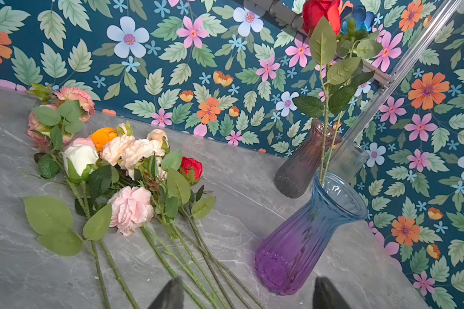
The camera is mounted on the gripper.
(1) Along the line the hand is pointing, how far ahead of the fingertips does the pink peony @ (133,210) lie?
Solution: 260 millimeters
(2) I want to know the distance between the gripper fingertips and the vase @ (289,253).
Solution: 376 millimeters
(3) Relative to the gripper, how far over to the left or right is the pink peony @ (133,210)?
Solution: left by 183 millimeters
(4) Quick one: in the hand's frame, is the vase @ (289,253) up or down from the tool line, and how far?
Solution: down by 265 millimeters
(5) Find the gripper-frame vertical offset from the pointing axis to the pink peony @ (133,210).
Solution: down by 176 millimeters
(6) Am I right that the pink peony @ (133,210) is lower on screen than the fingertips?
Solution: no
